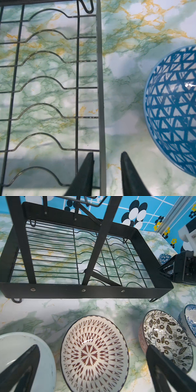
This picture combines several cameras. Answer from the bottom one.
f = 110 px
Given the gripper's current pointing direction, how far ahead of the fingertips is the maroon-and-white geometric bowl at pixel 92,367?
6.2cm forward.
